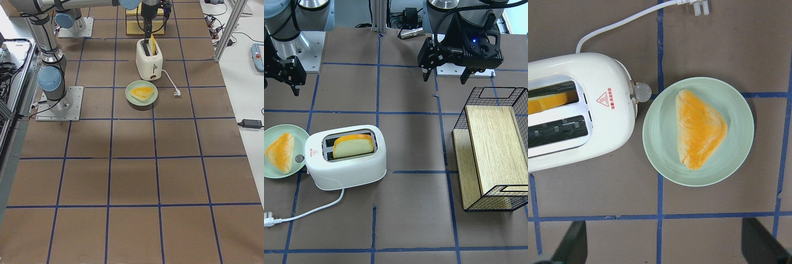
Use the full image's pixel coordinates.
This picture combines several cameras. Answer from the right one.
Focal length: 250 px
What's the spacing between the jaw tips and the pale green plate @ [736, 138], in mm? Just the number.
346

